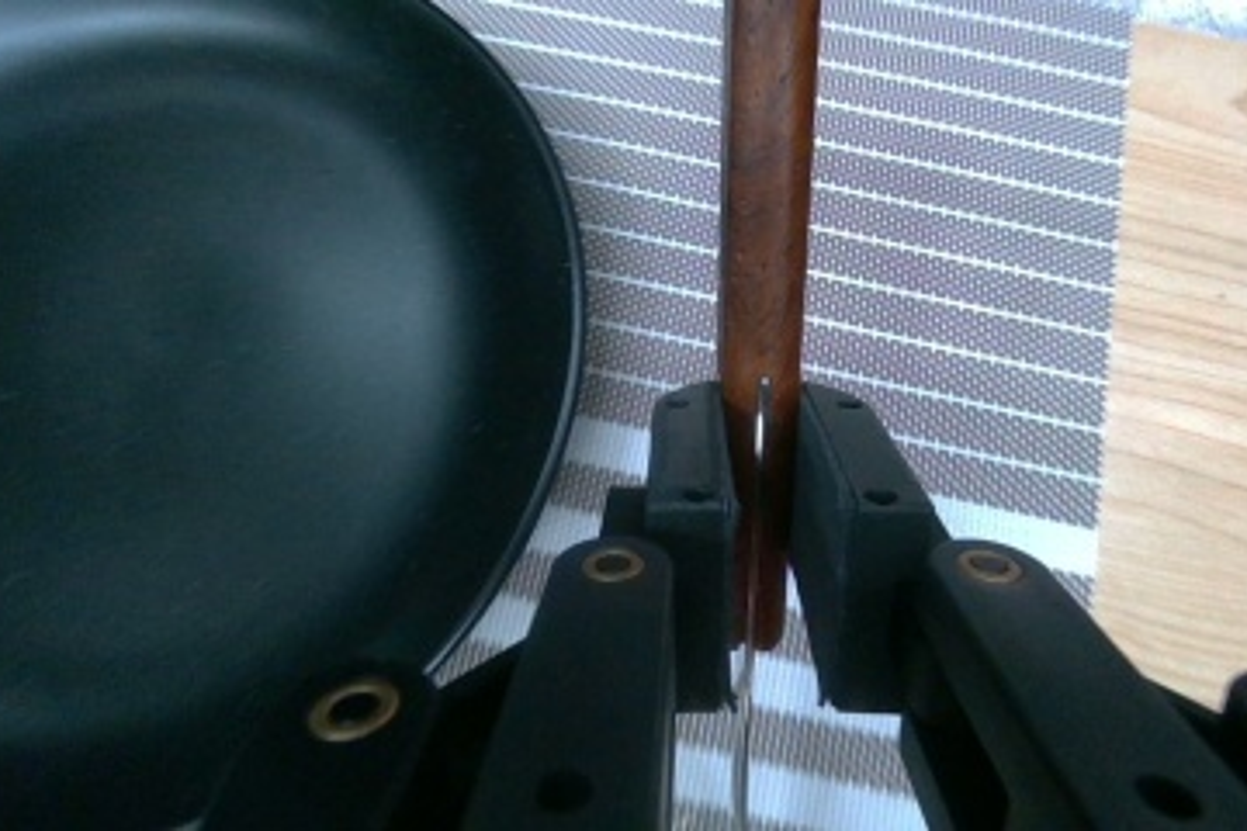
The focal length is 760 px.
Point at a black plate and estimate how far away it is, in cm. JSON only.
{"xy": [268, 244], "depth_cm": 18.8}
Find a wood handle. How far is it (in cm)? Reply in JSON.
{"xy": [770, 43], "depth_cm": 8.1}
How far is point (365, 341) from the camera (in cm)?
18.2
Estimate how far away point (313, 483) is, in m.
0.17
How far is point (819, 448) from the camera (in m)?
0.09
